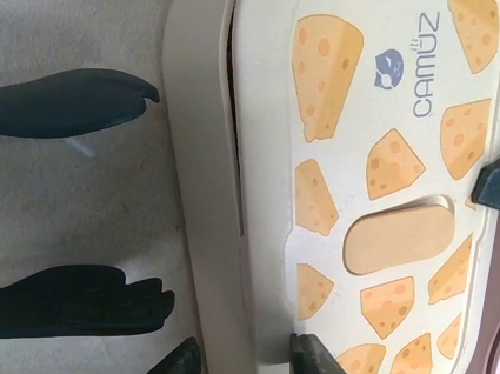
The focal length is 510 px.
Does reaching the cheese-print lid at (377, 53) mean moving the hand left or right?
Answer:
right
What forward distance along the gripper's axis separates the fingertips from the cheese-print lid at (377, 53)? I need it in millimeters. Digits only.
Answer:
50
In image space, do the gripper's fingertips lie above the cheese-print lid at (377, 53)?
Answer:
no
